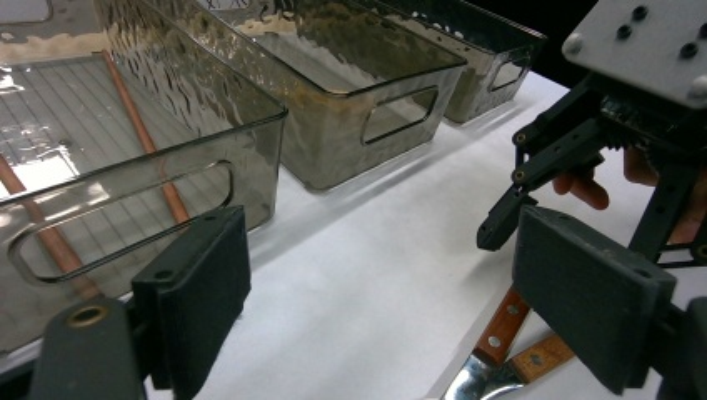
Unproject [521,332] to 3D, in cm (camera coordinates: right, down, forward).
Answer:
(9.0, 7.1, 19.3)

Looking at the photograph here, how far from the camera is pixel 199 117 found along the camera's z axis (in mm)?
250

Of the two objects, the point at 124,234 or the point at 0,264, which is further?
the point at 124,234

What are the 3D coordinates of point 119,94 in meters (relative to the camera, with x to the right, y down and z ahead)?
(-0.186, -0.085, 0.285)

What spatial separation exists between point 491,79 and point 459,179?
0.119 m

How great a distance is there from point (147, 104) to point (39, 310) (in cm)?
19.1

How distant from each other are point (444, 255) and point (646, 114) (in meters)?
0.128

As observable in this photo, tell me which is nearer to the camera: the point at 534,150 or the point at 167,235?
the point at 167,235

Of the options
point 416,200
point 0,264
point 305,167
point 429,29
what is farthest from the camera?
point 429,29

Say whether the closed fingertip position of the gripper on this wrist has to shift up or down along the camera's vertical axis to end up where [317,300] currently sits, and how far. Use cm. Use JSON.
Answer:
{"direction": "down", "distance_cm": 4.6}

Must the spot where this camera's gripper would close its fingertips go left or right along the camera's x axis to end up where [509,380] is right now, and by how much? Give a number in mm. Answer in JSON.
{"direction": "right", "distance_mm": 65}

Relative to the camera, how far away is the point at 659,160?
0.168 meters

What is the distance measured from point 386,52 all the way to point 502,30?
188mm

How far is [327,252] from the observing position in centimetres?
21.8

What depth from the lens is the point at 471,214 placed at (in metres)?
0.272

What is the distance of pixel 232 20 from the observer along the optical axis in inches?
15.97

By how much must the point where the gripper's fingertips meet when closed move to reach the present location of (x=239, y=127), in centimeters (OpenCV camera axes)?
(-6.1, -4.0, 4.8)

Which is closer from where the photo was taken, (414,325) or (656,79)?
(656,79)

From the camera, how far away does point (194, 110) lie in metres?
0.251

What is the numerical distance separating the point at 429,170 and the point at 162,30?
0.721ft

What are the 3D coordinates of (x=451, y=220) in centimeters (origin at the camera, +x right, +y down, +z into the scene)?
(7.1, 1.5, 26.2)

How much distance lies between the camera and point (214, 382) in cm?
15.3

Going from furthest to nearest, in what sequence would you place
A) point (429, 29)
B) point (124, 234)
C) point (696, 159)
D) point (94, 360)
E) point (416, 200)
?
point (429, 29), point (416, 200), point (124, 234), point (696, 159), point (94, 360)

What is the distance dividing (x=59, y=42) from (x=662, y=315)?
41.6 cm

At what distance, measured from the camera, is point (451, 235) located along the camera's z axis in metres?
0.250

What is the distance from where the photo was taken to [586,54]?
15.2 cm

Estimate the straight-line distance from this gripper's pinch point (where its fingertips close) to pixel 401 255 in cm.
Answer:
11.9
